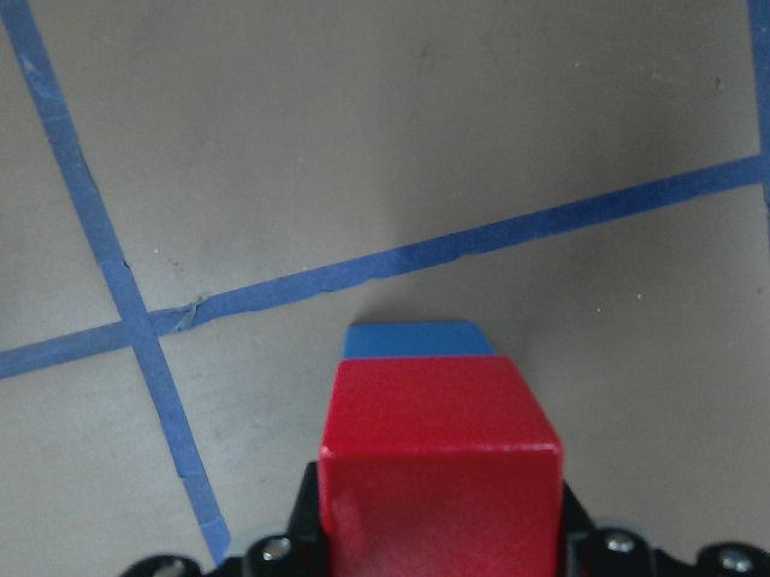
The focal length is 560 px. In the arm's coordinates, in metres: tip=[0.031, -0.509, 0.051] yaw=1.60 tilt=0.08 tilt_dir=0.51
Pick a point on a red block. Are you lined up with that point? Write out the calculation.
Red block: at (439, 468)
Where the gripper would land: (412, 408)
Error right in the image ≈ -0.001 m
Error up in the image ≈ 0.028 m (measured in the arm's xy plane; from this camera angle, the point appears below the landing spot)
Image right, in the arm's axes = (cos(yaw), sin(yaw)) = (cos(1.60), sin(1.60)) = (-0.029, 1.000)
Image up, in the arm's axes = (-sin(yaw), cos(yaw)) = (-1.000, -0.029)
Move = error right * image right + error up * image up = -0.001 * (-0.029, 1.000) + 0.028 * (-1.000, -0.029) = (-0.028, -0.002) m
New position = tip + move = (0.031, -0.509) + (-0.028, -0.002) = (0.003, -0.511) m
Length of the move = sqrt((-0.028)^2 + (-0.002)^2) = 0.028 m
Lined up (within 0.02 m)? 0.028 >= 0.02, so no
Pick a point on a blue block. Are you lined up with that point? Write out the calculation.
Blue block: at (415, 339)
Where the gripper would land: (412, 408)
Error right in the image ≈ 0.000 m
Error up in the image ≈ 0.034 m
Image right, in the arm's axes = (cos(yaw), sin(yaw)) = (cos(1.60), sin(1.60)) = (-0.029, 1.000)
Image up, in the arm's axes = (-sin(yaw), cos(yaw)) = (-1.000, -0.029)
Move = error right * image right + error up * image up = 0.000 * (-0.029, 1.000) + 0.034 * (-1.000, -0.029) = (-0.034, -0.001) m
New position = tip + move = (0.031, -0.509) + (-0.034, -0.001) = (-0.003, -0.510) m
Length of the move = sqrt((-0.034)^2 + (-0.001)^2) = 0.034 m
Lined up (within 0.02 m)? 0.034 >= 0.02, so no
